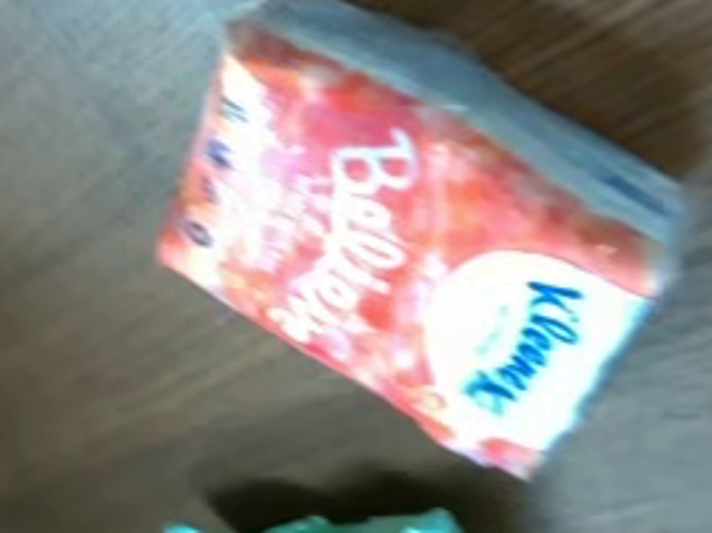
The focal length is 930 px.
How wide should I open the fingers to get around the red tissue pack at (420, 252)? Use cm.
About 7.1 cm.

